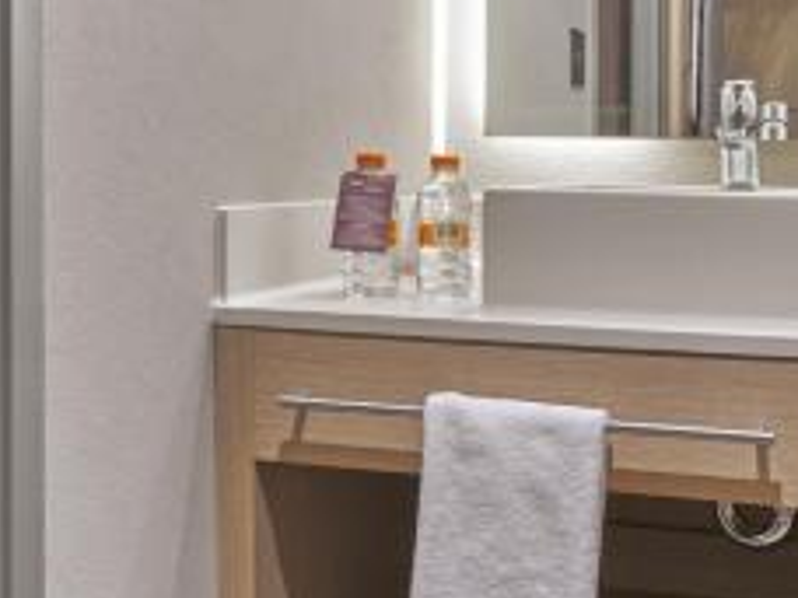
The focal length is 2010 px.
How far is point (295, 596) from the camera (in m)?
2.424
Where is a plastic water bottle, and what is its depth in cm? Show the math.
Pixel: (446, 232)
Opposite edges: (446, 155), (446, 299)
Apparent span = 299 - 155 = 144 px
Actual span: about 18.5 cm
Distance = focal length * actual span / apparent span = 2010 * 18.5 / 144 = 258.2 cm
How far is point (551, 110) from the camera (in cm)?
292.1
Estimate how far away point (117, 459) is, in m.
2.113
